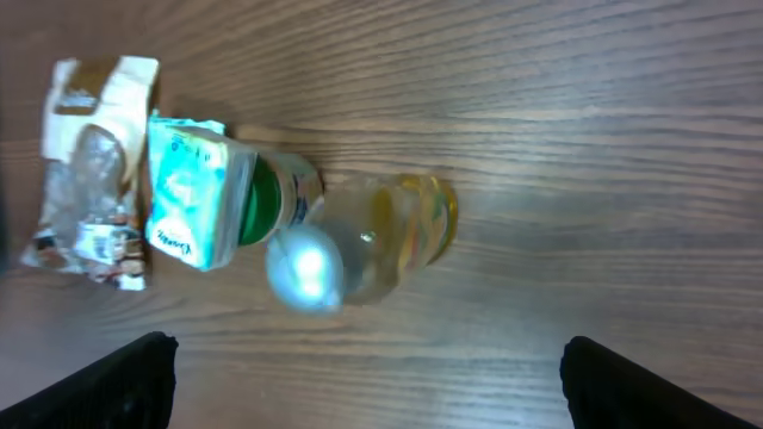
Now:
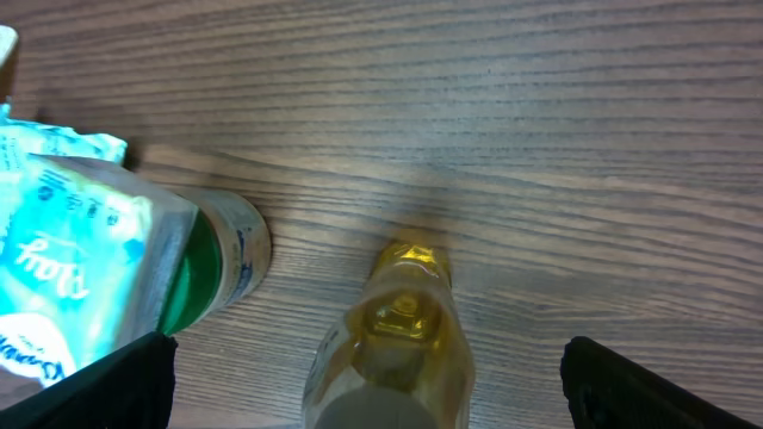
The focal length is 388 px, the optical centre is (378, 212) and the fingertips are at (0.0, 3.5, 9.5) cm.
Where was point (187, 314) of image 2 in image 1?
[259, 227]
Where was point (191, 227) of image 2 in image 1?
[254, 164]
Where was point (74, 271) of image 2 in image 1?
[191, 190]
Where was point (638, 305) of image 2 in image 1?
[623, 217]
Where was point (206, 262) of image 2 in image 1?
[269, 192]
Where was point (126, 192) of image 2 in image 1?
[214, 140]
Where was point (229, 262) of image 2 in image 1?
[286, 195]
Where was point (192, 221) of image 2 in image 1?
[254, 159]
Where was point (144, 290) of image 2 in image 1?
[229, 202]
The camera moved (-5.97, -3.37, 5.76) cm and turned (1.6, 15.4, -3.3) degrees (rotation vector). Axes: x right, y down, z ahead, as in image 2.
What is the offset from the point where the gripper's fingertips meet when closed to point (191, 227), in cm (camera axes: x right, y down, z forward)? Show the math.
Match in image 1: (254, 164)
Lens distortion: small
With the camera's turn undone = (254, 164) rotated by (-1.6, -15.4, 3.3) degrees = (129, 158)
Parallax in y = 158 - 227 = -69 px
Pixels from centre = 158 - 212 = -54 px
Depth = (focal length * move down - pixels from centre * move ahead) / parallax = (388 * (-3.37) - (-54) * 5.76) / (-69) = (-1307.56 - (-311.04)) / (-69) = -996.52 / (-69) = 14.4 cm
Right of the camera = (x - centre x) * depth / focal length = (191 - 378) * 14.4 / 388 = -6.9 cm
Down from the camera = (y - centre y) * depth / focal length = (227 - 212) * 14.4 / 388 = 0.6 cm
Offset = (right, down, depth) - fingertips = (-6.9, 0.6, 14.4) - (0.0, 3.5, 9.5) = (-6.9, -2.9, 4.9) cm
Between the fingers? no
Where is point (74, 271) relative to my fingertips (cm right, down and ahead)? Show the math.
Match in image 1: (191, 190)
Lens distortion: small
With the camera's turn undone = (191, 190) rotated by (-1.6, -15.4, 3.3) degrees = (41, 181)
Parallax in y = 181 - 271 = -90 px
Pixels from centre = 181 - 212 = -31 px
Depth = (focal length * move down - pixels from centre * move ahead) / parallax = (388 * (-3.37) - (-31) * 5.76) / (-90) = (-1307.56 - (-178.56)) / (-90) = -1129 / (-90) = 12.5 cm
Right of the camera = (x - centre x) * depth / focal length = (74 - 378) * 12.5 / 388 = -9.8 cm
Down from the camera = (y - centre y) * depth / focal length = (271 - 212) * 12.5 / 388 = 1.9 cm
Offset = (right, down, depth) - fingertips = (-9.8, 1.9, 12.5) - (0.0, 3.5, 9.5) = (-9.8, -1.6, 3.0) cm
Between the fingers? no
